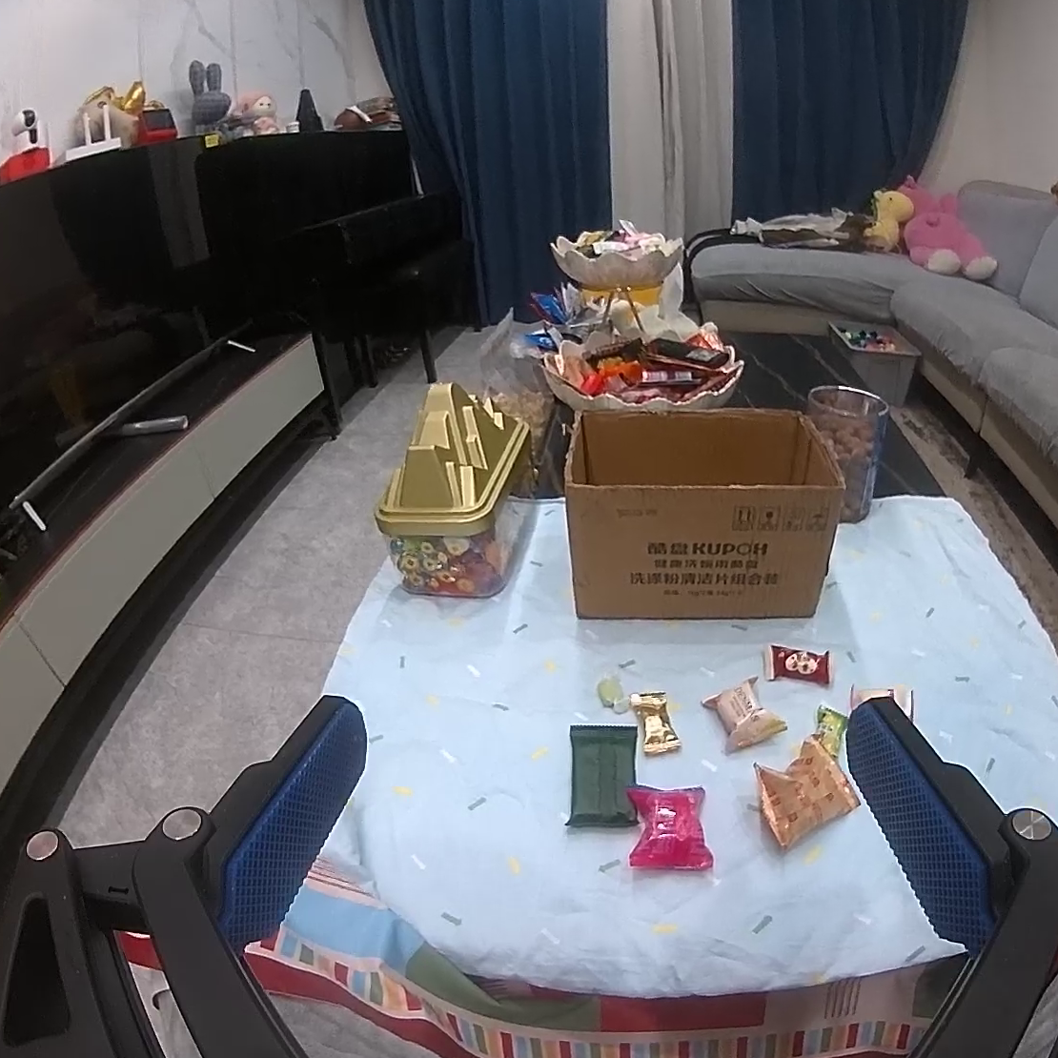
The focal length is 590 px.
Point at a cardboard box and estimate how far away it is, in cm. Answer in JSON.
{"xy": [700, 512], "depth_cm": 47.3}
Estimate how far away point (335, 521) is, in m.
1.457
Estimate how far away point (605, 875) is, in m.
0.353
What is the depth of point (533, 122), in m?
2.222
